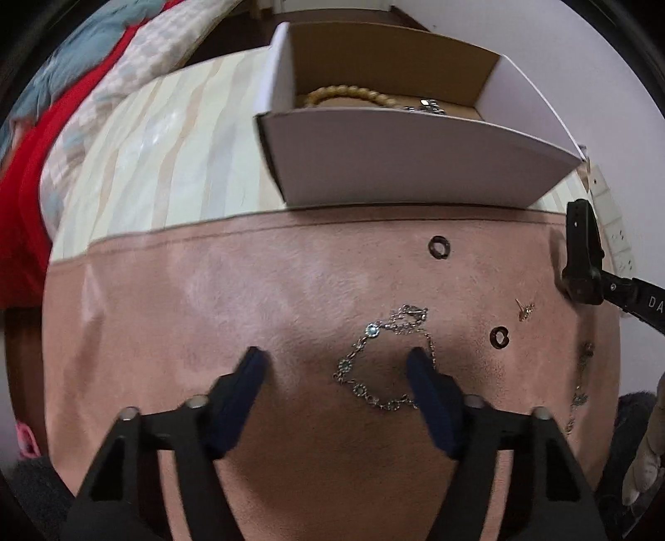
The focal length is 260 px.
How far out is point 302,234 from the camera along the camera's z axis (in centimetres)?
13.7

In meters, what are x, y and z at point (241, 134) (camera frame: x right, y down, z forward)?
(-0.069, -0.109, 0.155)

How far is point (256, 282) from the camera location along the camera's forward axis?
0.130m

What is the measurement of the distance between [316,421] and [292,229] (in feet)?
0.337

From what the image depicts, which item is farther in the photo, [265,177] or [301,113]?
[265,177]

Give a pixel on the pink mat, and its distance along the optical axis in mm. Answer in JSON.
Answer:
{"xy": [208, 300], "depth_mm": 127}

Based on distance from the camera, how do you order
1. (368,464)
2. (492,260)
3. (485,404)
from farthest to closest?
(492,260), (368,464), (485,404)

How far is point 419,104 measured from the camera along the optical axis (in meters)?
0.167

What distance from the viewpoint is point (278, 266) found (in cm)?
13.3

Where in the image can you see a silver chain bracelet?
(385,358)

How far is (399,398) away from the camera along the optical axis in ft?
0.388

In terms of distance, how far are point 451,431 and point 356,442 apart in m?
0.065

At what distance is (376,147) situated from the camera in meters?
0.099

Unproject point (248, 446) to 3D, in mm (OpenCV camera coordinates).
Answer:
(-46, 87, 109)

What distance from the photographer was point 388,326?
12.7 cm

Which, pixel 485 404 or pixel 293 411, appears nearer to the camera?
pixel 485 404

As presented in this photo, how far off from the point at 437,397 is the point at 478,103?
9.14 inches

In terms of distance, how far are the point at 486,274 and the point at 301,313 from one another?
0.363 feet

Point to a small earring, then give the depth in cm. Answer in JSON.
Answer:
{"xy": [525, 310], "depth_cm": 13.0}

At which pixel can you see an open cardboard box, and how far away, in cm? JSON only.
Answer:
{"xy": [407, 167], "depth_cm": 11.3}

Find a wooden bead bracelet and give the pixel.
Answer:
(345, 91)

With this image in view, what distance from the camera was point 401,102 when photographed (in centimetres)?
16.6
